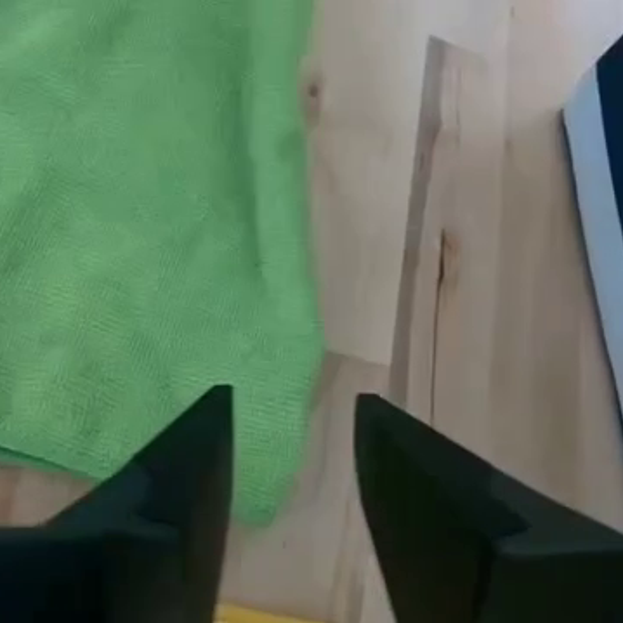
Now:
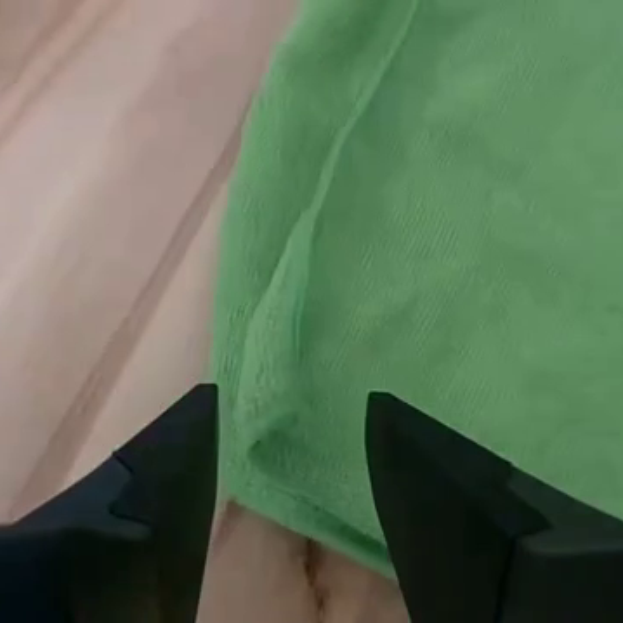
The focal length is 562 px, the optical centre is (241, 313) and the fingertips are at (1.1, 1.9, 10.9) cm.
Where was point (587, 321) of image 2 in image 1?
[131, 233]
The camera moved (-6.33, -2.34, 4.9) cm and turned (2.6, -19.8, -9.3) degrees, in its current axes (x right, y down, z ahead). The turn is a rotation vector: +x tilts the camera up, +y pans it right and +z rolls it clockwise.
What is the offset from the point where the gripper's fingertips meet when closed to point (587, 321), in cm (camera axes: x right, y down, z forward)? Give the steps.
In image 1: (131, 233)
Lens distortion: small
Without the rotation = (131, 233) rotated by (-2.6, 19.8, 9.3) degrees = (339, 258)
Parallax in x = 339 - 587 = -248 px
Pixels from centre = 339 - 241 = 98 px
Depth = (focal length * move right - pixels from centre * move ahead) / parallax = (562 * (-6.33) - 98 * 4.9) / (-248) = (-3557.46 - 480.2) / (-248) = -4037.66 / (-248) = 16.3 cm
Right of the camera = (x - centre x) * depth / focal length = (587 - 241) * 16.3 / 562 = 10.0 cm
Down from the camera = (y - centre y) * depth / focal length = (321 - 313) * 16.3 / 562 = 0.2 cm
Offset = (right, down, depth) - fingertips = (10.0, 0.2, 16.3) - (1.1, 1.9, 10.9) = (8.9, -1.7, 5.4) cm
Between the fingers? no
